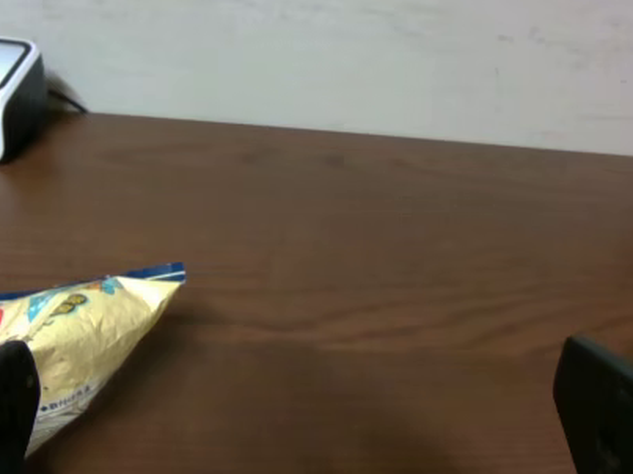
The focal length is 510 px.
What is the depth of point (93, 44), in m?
0.545
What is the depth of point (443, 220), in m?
0.451
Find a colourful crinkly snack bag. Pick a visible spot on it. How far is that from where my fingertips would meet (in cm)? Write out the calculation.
Where the fingertips would meet: pixel (288, 390), depth ≈ 9.5 cm
Colourful crinkly snack bag: pixel (82, 322), depth ≈ 22.2 cm
Forward = object depth - fingertip depth = 22.2 - 9.5 = 12.7 cm
Right of the fingertips ≈ -9.0 cm
Down from the fingertips ≈ 1.7 cm
Distance = sqrt(forward^2 + right^2 + down^2) = sqrt(12.7^2 + (-9.0)^2 + 1.7^2) = 15.7 cm
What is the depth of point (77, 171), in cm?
46.7
